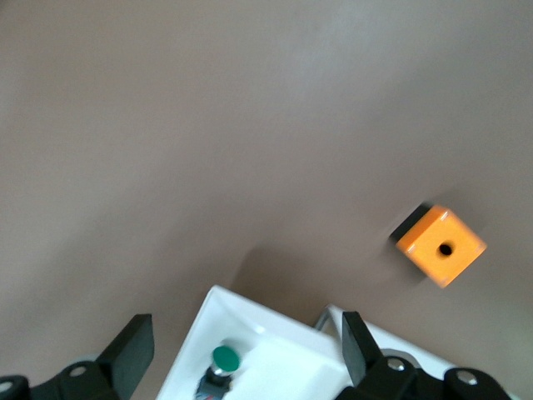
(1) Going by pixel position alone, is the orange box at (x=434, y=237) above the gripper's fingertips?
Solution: Yes.
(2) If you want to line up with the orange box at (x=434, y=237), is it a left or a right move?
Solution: Right.
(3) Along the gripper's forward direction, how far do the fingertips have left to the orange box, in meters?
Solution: ~0.249 m.
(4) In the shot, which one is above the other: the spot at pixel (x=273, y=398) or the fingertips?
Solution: The fingertips.
